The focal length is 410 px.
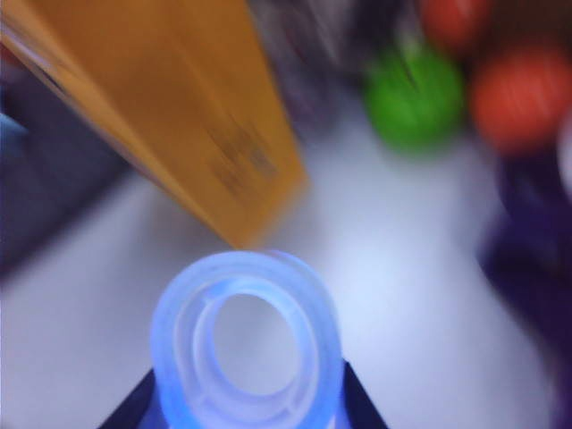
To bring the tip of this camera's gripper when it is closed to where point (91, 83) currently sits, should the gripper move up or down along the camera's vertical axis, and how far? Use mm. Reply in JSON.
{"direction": "up", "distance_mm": 95}

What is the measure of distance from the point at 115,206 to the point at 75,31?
0.299m

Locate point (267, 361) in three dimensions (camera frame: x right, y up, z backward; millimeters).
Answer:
(-19, -118, -323)

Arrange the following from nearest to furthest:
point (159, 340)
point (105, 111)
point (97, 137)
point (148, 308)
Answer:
point (159, 340), point (105, 111), point (148, 308), point (97, 137)

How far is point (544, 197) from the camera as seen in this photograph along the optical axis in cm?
28.7

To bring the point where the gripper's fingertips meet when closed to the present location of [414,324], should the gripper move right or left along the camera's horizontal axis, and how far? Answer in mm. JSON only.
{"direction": "right", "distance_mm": 101}

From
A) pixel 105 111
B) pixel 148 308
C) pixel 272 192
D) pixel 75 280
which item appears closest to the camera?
pixel 105 111

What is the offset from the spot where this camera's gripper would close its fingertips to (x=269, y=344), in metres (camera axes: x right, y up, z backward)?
(-0.009, -0.069, -0.233)

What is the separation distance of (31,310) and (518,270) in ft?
1.435

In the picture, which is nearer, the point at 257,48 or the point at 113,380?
the point at 257,48

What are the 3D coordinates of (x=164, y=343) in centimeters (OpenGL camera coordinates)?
(-3.6, -3.7, -11.7)

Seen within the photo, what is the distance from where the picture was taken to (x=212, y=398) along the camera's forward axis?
0.113 metres

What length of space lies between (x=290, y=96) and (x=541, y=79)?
7.59 inches

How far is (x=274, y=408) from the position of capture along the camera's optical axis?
114 mm

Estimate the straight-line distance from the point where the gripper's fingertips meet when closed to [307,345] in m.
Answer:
0.023

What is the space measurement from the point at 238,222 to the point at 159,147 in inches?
4.31

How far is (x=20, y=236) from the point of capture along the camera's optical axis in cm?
42.5

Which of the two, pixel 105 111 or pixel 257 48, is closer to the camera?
pixel 105 111

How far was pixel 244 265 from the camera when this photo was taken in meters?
0.117

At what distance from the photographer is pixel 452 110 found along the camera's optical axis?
1.022 ft

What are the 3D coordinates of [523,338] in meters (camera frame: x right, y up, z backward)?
(0.161, -0.087, -0.283)

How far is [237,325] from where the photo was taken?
13.50 inches

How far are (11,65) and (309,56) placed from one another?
0.463 meters

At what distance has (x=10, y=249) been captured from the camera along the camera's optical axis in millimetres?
421

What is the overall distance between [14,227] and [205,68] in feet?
1.108

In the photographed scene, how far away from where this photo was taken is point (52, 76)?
0.756 ft

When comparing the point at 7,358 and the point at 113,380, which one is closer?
the point at 113,380
